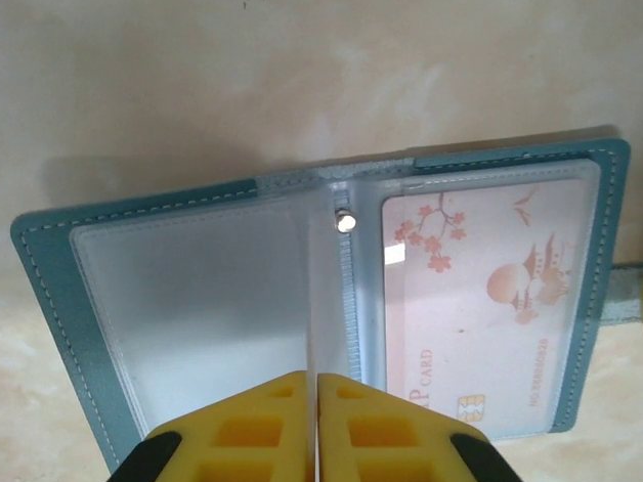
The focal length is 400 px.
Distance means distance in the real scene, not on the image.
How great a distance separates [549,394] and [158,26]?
0.159m

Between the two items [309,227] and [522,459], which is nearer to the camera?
[309,227]

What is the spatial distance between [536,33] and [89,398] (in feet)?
0.546

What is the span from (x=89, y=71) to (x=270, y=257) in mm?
64

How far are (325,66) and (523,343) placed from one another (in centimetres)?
10.0

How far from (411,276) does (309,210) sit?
0.034 metres

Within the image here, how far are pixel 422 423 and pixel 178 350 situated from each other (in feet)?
0.264

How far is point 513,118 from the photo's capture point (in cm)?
10.8

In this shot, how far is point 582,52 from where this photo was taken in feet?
0.337

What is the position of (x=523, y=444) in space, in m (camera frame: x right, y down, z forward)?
(0.078, 0.079, 0.154)

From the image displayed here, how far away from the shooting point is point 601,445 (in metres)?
0.158

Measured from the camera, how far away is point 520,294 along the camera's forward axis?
118 millimetres

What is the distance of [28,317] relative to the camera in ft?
0.390

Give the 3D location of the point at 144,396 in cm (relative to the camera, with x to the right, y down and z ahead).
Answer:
(-5.7, 5.0, 12.7)

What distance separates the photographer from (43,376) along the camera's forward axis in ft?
0.416

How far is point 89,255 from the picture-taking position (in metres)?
0.110

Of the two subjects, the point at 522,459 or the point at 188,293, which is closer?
the point at 188,293

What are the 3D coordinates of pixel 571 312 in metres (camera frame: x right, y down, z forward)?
(0.077, 0.022, 0.124)

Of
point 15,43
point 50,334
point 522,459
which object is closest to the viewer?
point 15,43

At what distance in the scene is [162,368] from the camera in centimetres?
12.3

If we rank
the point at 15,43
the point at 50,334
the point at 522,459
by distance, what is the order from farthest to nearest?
the point at 522,459 → the point at 50,334 → the point at 15,43

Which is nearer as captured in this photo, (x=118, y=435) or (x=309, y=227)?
(x=309, y=227)

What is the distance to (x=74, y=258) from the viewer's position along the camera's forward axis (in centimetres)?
11.0
